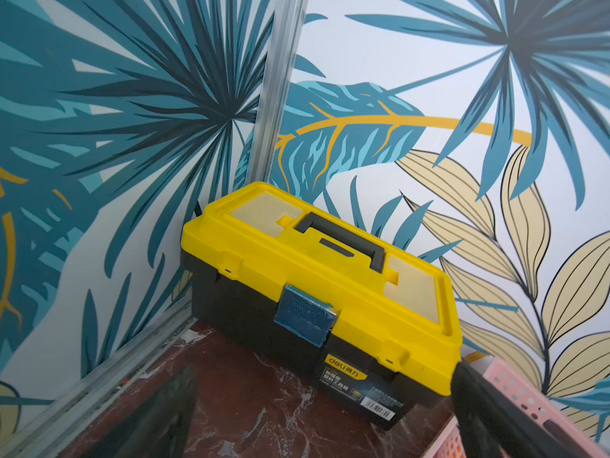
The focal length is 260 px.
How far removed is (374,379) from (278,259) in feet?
0.598

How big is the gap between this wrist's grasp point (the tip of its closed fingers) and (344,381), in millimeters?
276

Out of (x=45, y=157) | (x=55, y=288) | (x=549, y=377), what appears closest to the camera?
(x=45, y=157)

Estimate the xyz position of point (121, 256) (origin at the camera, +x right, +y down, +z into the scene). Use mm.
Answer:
(-218, 31, 323)

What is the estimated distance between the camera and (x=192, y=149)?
0.351 metres

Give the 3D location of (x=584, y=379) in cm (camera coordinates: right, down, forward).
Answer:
(49.9, 25.1, 41.9)

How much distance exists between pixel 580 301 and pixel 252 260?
519 mm

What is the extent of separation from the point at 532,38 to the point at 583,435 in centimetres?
50.7

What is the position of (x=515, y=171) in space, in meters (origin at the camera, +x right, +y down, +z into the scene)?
(0.313, -0.079, 0.357)

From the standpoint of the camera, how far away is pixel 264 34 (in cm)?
38.1

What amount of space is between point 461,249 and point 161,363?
48.0 centimetres

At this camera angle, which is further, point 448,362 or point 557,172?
point 557,172

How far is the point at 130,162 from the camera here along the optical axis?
282 millimetres

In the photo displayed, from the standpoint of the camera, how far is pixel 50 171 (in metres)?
0.223

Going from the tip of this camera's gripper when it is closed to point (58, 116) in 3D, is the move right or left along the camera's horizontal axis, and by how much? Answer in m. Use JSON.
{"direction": "left", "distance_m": 0.196}

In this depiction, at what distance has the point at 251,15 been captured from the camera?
341 mm

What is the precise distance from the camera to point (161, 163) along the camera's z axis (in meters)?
0.317

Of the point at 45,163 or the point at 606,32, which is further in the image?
the point at 606,32

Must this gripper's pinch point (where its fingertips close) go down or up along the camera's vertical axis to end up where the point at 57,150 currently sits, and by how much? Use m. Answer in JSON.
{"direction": "up", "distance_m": 0.109}

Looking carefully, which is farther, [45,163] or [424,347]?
[424,347]

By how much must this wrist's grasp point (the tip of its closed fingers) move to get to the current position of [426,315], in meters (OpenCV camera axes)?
(0.133, 0.042, 0.190)

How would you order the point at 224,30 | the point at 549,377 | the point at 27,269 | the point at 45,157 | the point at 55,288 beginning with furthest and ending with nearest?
the point at 549,377, the point at 224,30, the point at 55,288, the point at 27,269, the point at 45,157

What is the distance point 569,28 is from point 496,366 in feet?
1.473

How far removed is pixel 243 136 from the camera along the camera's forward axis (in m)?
0.444

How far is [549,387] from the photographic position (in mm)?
449

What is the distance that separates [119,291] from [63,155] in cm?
18.0

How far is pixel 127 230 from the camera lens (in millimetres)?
316
